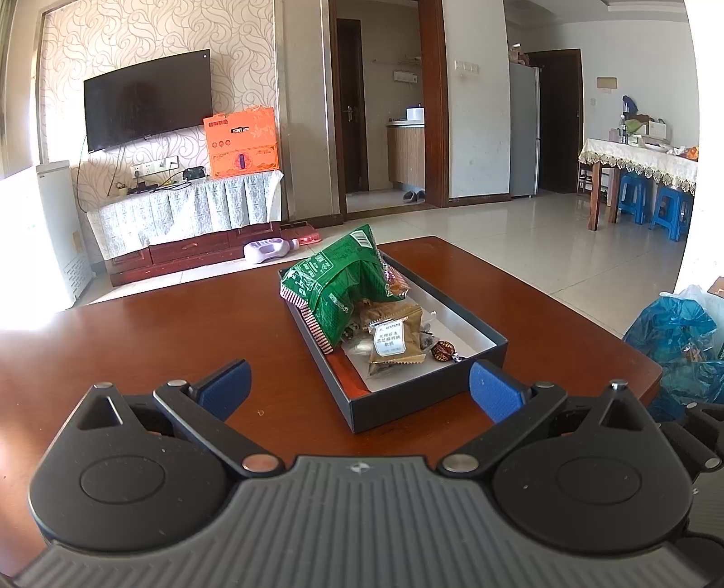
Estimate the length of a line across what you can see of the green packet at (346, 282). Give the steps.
Actual size: about 11.1 cm
Opposite edges: (302, 316), (380, 258)
Size in pixels = sqrt((380 - 302)^2 + (316 - 258)^2) = 97 px
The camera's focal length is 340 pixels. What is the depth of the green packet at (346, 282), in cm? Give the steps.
Depth = focal length * actual size / size in pixels = 340 * 11.1 / 97 = 38.9 cm
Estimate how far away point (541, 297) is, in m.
0.479
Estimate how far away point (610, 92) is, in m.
2.782
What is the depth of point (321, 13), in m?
1.833
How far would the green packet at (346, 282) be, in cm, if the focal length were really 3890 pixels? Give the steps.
Depth = focal length * actual size / size in pixels = 3890 * 11.1 / 97 = 445.1 cm
